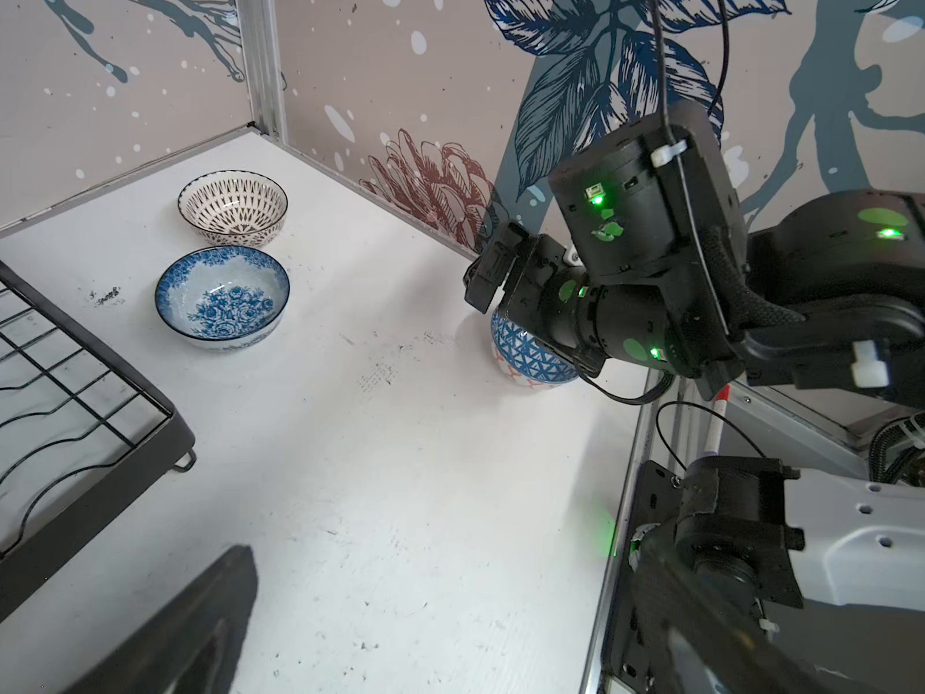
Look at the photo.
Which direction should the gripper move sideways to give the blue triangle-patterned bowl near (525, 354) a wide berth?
left
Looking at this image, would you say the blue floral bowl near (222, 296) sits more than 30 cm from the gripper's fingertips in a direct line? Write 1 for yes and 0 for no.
1
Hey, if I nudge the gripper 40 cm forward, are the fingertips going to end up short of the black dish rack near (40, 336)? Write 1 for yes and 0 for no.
0
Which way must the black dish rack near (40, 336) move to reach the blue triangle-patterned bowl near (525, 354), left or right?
right
